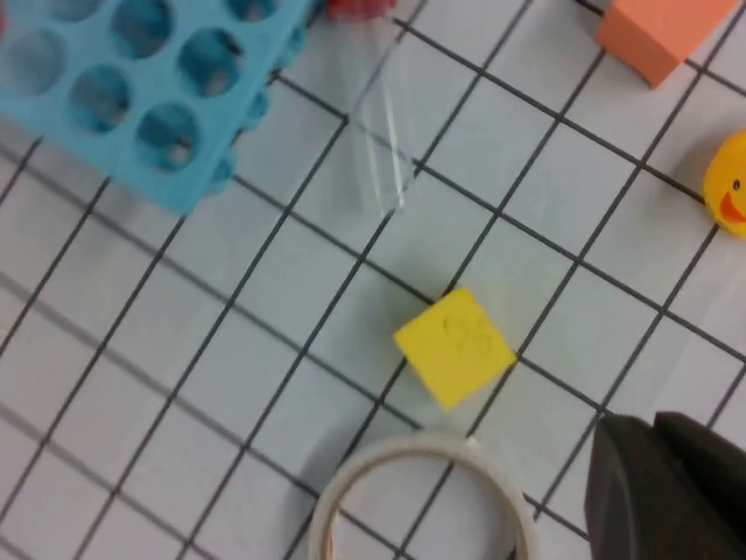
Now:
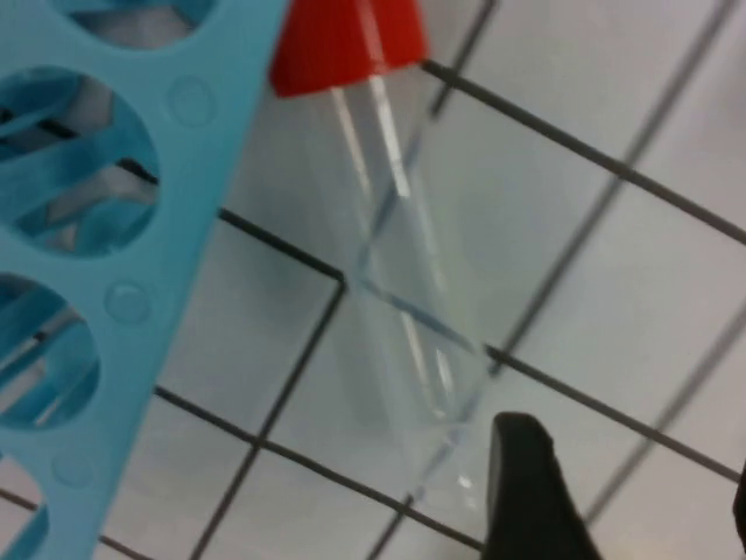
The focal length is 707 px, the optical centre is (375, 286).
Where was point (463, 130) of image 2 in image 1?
[410, 49]
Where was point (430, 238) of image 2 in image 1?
[390, 100]
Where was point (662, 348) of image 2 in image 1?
[504, 163]
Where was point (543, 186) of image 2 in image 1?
[446, 77]
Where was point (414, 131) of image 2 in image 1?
[387, 48]
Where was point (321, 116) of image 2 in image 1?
[344, 39]
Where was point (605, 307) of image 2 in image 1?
[475, 139]
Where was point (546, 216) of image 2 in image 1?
[447, 92]
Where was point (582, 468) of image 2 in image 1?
[461, 232]
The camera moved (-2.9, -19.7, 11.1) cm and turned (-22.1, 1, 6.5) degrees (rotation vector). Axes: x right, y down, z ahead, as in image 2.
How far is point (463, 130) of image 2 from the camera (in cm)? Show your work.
Same point in image 1: (410, 49)
Lens distortion: small
Without the rotation = (410, 49) rotated by (22.1, -1, -6.5) degrees = (353, -322)
Shift in y = -322 − 130 = -452 px
Pixels from centre = -322 − 286 = -608 px
Depth = (focal length × move down − pixels from centre × move ahead) / shift = (707 × (-19.7) − (-608) × 11.1) / (-452) = (-13927.9 − (-6748.8)) / (-452) = -7179.1 / (-452) = 15.9 cm
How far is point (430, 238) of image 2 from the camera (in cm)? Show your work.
Same point in image 1: (390, 100)
Lens distortion: small
Without the rotation = (390, 100) rotated by (22.1, -1, -6.5) degrees = (336, -243)
Shift in y = -243 − 238 = -481 px
Pixels from centre = -243 − 286 = -529 px
Depth = (focal length × move down − pixels from centre × move ahead) / shift = (707 × (-19.7) − (-529) × 11.1) / (-481) = (-13927.9 − (-5871.9)) / (-481) = -8056 / (-481) = 16.7 cm
